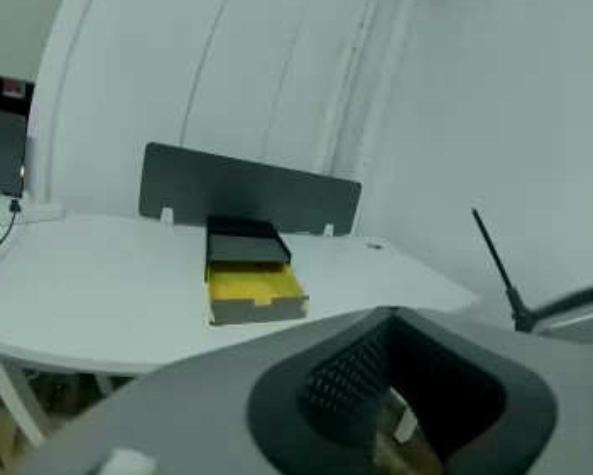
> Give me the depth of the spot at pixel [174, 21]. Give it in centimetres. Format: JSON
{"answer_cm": 71.9}
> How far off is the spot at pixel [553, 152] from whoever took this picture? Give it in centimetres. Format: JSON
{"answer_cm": 49.1}
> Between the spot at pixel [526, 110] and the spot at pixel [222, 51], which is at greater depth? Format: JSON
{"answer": "spot at pixel [222, 51]"}
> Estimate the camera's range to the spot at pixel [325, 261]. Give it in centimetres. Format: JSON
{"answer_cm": 86.5}
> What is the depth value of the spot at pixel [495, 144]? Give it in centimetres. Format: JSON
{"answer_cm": 67.5}
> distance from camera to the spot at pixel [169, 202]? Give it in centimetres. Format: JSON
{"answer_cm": 85.4}
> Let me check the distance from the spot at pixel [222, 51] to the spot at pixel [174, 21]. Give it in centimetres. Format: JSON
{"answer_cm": 20.5}
